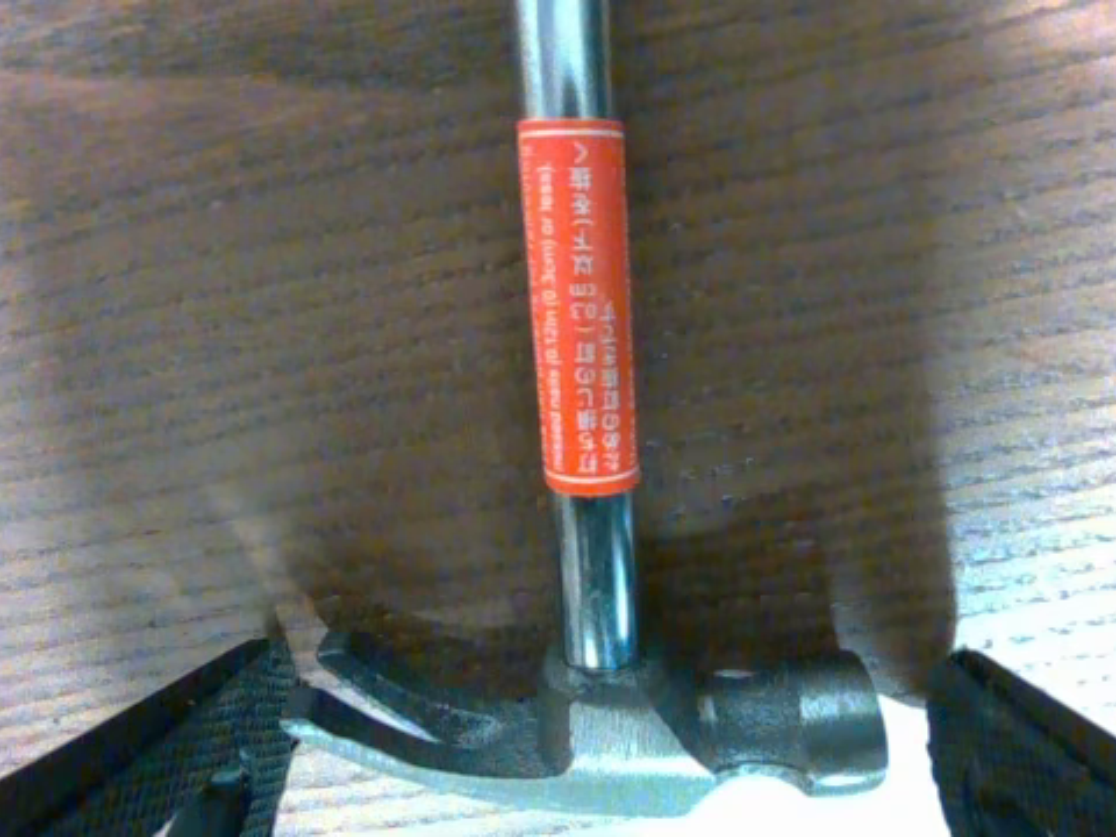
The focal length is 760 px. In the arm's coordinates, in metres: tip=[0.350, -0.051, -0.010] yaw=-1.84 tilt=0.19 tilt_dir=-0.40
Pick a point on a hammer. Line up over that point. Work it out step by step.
Hammer: at (635, 731)
Going straight down, the gripper lands at: (609, 686)
Error right in the image ≈ 0.002 m
Error up in the image ≈ 0.003 m
Image right, in the arm's axes = (cos(yaw), sin(yaw)) = (cos(-1.84), sin(-1.84)) = (-0.266, -0.964)
Image up, in the arm's axes = (-sin(yaw), cos(yaw)) = (0.964, -0.266)
Move = error right * image right + error up * image up = 0.002 * (-0.266, -0.964) + 0.003 * (0.964, -0.266) = (0.002, -0.003) m
Goal = tip + move = (0.350, -0.051) + (0.002, -0.003) = (0.352, -0.054) m
Length of the move = sqrt(0.002^2 + (-0.003)^2) = 0.004 m
Lined up already (within 0.02 m)? 0.004 < 0.02, so yes
